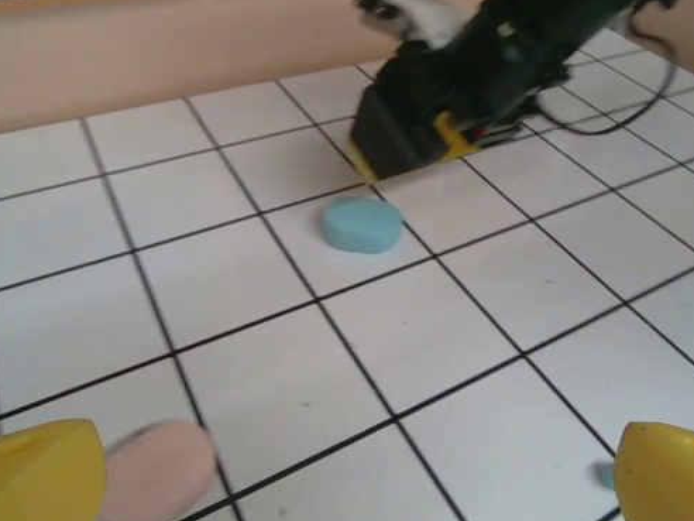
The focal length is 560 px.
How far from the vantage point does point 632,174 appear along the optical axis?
52.0cm

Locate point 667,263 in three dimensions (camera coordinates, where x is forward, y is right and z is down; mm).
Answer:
(435, 253, 2)

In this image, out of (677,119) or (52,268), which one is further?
(677,119)

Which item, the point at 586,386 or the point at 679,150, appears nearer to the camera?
the point at 586,386

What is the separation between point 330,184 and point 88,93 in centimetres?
25.2

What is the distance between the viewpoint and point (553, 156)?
1.746ft

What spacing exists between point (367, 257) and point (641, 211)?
252 millimetres

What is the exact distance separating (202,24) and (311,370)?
0.371 metres

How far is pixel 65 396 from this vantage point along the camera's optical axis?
322 mm

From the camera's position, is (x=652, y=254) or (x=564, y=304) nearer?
(x=564, y=304)

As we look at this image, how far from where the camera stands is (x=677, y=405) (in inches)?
13.51

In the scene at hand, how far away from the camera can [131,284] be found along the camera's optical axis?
0.384m

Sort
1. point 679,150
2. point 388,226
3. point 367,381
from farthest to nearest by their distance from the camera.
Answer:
point 679,150, point 388,226, point 367,381

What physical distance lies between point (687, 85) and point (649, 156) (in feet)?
0.649

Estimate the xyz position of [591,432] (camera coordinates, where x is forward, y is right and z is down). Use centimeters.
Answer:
(32.7, 14.4, 10.1)

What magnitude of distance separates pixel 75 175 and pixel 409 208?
0.918ft

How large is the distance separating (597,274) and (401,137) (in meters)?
0.199

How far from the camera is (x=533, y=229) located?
45.3 centimetres

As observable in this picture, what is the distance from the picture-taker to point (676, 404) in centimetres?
34.4

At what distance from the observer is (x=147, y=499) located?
0.284m

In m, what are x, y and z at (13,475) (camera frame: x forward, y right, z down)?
(0.070, -0.042, 0.027)

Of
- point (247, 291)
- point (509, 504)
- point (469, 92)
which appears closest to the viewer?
point (509, 504)

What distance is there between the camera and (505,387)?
0.345 metres
